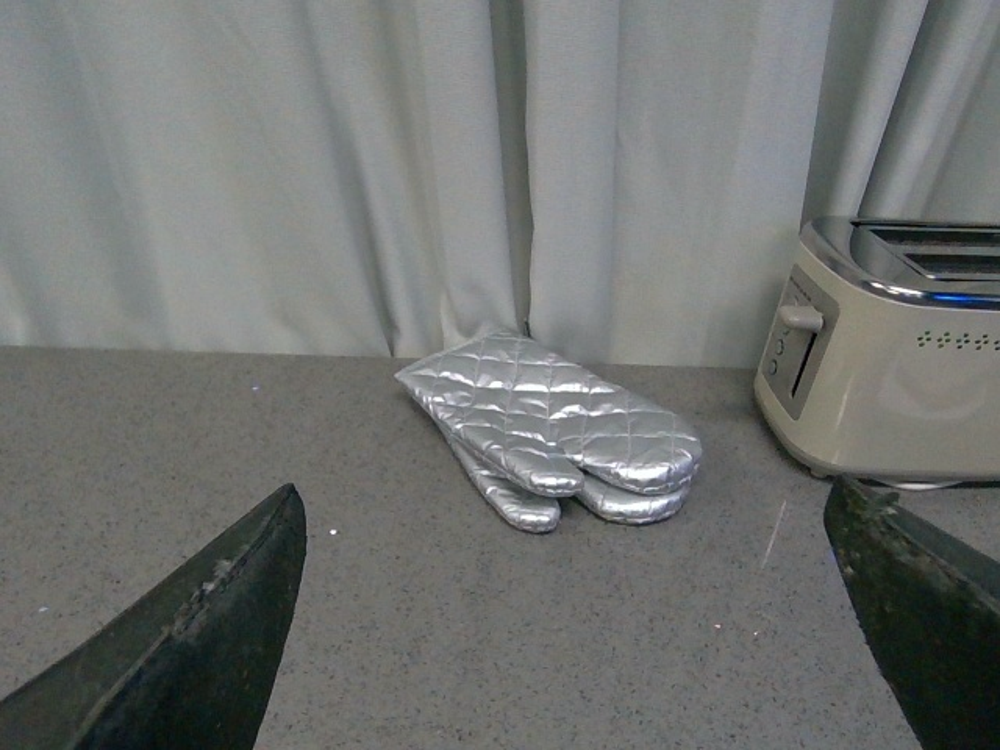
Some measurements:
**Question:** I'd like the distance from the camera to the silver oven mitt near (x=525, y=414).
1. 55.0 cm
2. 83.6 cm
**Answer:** 1

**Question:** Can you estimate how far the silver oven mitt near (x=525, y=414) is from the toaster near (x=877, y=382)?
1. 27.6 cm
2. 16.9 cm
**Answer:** 1

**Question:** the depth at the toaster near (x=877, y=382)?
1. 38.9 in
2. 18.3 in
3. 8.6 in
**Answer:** 2

